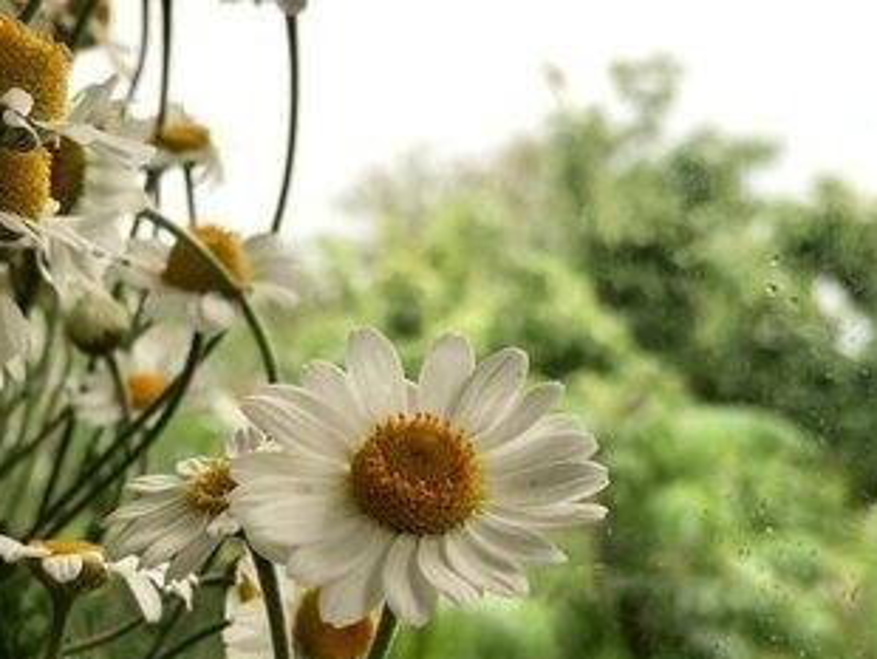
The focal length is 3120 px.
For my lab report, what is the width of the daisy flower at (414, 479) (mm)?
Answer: Around 37mm
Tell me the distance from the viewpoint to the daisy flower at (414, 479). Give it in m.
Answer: Around 0.306m
